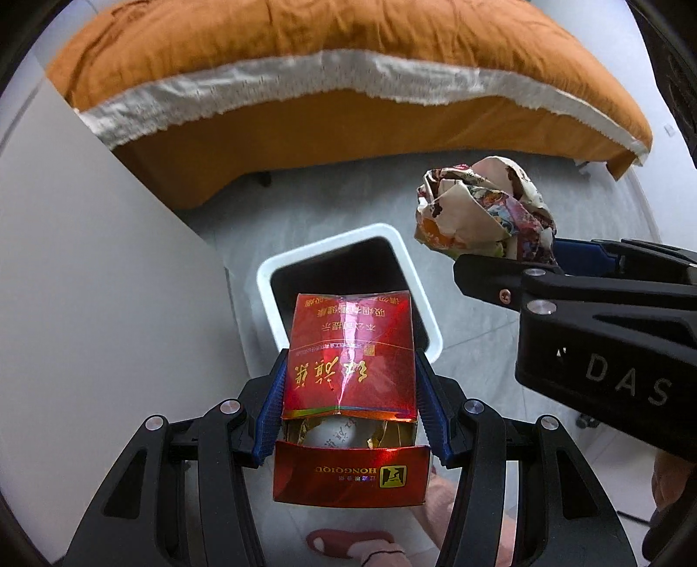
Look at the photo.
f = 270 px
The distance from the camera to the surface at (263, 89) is 0.293 m.
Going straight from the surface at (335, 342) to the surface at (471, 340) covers 0.651 m.
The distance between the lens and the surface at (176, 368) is 0.257 m.
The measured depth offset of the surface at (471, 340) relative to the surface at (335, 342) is 0.550 m.
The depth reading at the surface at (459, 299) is 0.667 m.
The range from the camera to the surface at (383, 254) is 0.381 m.
